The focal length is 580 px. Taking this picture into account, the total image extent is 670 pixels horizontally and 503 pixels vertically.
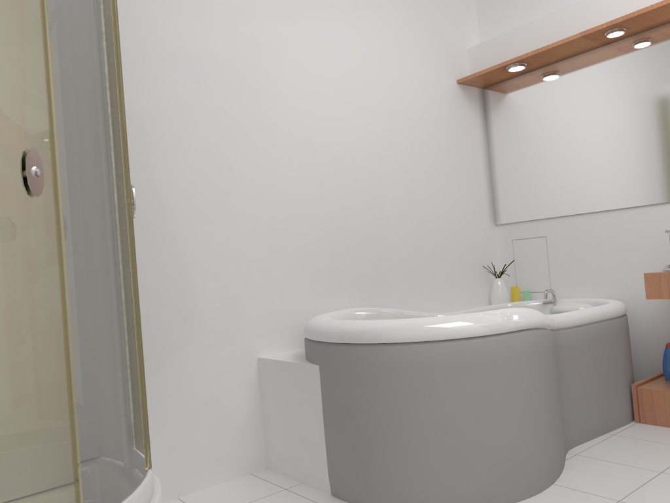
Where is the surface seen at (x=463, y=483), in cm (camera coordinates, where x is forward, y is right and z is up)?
(195, 43, -78)

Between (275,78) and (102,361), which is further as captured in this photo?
(275,78)

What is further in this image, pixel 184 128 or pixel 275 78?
pixel 275 78

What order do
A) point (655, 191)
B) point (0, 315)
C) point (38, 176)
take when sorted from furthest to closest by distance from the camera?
point (655, 191) → point (38, 176) → point (0, 315)

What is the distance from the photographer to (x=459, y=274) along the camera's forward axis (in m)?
3.47

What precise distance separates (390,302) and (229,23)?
62.5 inches

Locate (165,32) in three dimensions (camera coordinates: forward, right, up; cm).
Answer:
(241, -70, 91)

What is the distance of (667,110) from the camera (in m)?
2.91

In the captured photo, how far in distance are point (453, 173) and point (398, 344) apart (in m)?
1.78

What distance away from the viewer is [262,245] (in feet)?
8.61

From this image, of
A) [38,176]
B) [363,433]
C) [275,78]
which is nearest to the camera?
[38,176]

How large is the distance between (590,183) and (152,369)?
2494 millimetres

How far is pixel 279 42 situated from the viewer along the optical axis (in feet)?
9.09

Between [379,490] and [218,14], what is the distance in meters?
2.07

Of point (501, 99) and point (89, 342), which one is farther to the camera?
point (501, 99)

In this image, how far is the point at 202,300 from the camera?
2.42 metres

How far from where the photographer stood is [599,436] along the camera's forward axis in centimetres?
260

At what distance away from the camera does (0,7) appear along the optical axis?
1256mm

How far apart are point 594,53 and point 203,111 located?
2158 millimetres

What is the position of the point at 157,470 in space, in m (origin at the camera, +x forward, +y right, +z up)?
(2.25, -0.69, -0.85)

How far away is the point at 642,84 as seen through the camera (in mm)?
2997

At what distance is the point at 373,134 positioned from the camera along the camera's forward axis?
3115 mm

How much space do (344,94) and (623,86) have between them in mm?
1481
